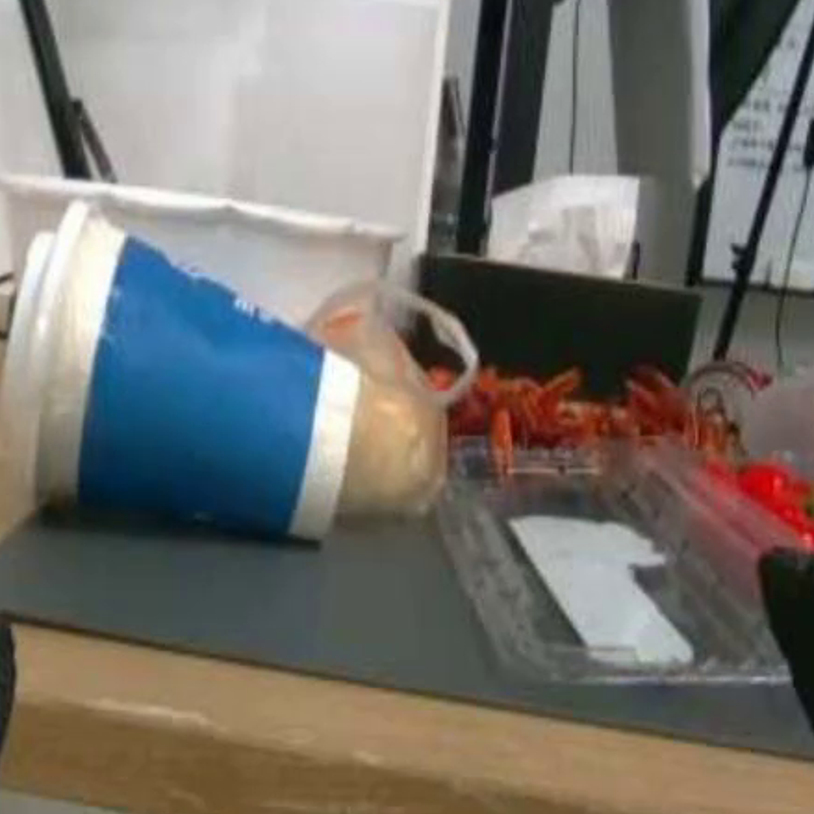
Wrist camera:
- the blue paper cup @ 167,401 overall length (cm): 12
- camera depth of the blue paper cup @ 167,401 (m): 0.32
